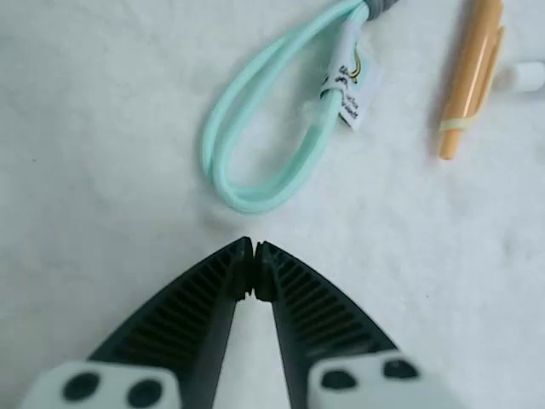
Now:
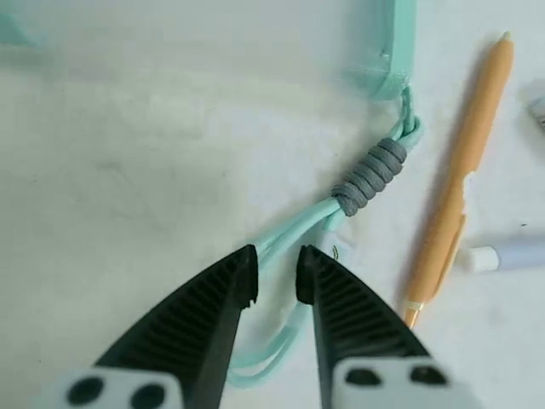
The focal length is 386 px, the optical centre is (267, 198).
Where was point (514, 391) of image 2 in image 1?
out of view
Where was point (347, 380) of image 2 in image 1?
on the gripper
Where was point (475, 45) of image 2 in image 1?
out of view
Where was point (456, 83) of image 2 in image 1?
out of view
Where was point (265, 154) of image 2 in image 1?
out of view
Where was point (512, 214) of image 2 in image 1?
out of view
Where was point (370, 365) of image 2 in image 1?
on the gripper
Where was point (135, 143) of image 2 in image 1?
out of view
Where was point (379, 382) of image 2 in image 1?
on the gripper
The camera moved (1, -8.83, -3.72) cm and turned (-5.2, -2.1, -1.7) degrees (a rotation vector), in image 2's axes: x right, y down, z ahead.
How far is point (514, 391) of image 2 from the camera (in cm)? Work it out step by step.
Same point in image 1: out of view, so can't triangulate
Depth ≈ 18.7 cm
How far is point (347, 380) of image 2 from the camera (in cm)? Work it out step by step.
Same point in image 1: it moves with the camera, so can't triangulate
Depth ≈ 7.6 cm
